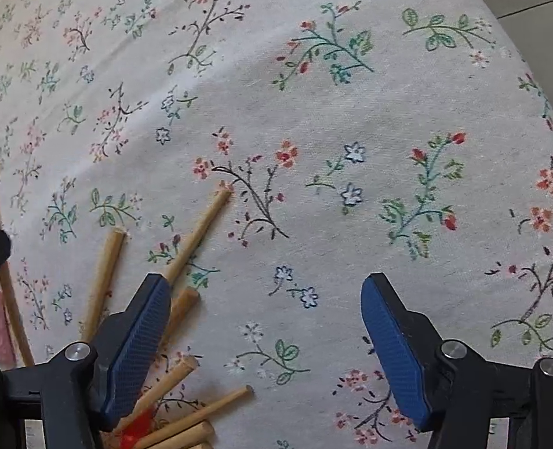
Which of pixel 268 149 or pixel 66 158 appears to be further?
pixel 66 158

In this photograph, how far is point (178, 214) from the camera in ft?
0.585

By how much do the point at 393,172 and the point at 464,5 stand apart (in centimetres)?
8.9

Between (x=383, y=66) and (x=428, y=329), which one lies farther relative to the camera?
(x=383, y=66)

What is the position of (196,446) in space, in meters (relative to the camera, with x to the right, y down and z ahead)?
(-0.043, 0.124, 0.166)

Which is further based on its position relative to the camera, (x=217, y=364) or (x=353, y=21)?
(x=217, y=364)

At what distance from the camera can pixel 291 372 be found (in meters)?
0.154

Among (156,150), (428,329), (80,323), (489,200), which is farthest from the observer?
(80,323)

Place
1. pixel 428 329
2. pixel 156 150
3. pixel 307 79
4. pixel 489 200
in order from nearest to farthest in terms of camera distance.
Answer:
pixel 428 329 < pixel 489 200 < pixel 307 79 < pixel 156 150

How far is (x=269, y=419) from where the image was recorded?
157mm

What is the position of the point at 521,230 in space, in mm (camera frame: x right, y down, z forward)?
(98, 5, 119)

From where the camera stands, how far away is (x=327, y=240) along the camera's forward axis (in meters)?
0.149

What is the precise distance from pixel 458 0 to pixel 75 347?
197 mm

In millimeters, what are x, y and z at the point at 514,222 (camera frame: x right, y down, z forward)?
(95, 2, 120)

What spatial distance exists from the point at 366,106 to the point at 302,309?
0.301ft

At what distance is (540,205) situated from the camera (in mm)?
115

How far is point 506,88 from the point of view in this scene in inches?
4.71

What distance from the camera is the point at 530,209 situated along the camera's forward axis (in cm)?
11.7

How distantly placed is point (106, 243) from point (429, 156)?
0.178 meters

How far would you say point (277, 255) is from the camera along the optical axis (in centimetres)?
15.8

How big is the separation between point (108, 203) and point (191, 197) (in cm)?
6.3

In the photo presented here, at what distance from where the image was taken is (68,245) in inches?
8.36

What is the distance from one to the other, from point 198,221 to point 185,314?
4.9cm
